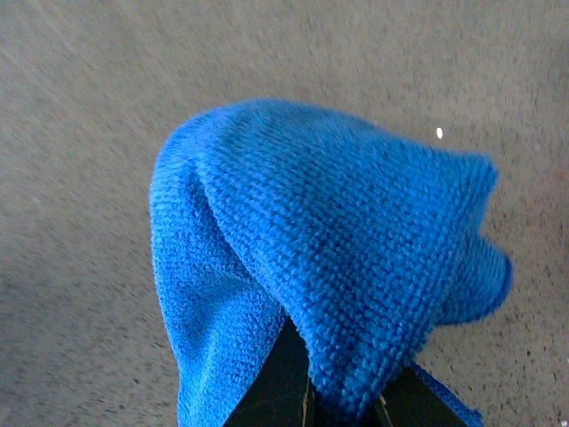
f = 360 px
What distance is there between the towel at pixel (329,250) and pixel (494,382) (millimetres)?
202
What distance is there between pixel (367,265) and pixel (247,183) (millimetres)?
32
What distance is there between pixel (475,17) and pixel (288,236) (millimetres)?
317
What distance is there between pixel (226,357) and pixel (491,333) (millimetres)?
181
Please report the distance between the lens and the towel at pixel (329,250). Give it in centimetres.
6.8
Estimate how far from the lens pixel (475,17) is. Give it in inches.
11.4
